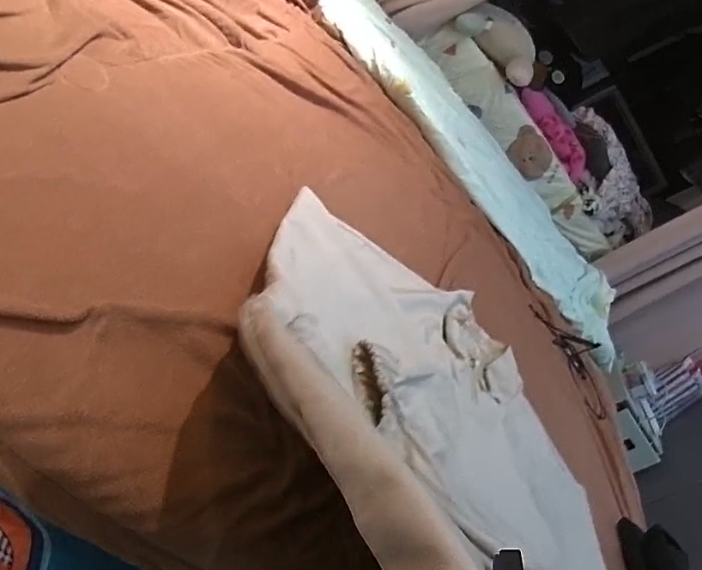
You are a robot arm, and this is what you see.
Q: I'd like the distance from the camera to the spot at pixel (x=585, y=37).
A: Approximately 68.6 inches.
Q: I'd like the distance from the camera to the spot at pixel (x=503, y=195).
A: Approximately 51.7 inches.
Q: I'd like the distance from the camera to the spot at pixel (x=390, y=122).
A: Approximately 39.8 inches.
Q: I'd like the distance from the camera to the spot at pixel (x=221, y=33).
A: Approximately 25.7 inches.
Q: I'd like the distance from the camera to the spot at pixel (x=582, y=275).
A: Approximately 60.2 inches.
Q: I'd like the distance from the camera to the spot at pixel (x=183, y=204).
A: Approximately 16.5 inches.
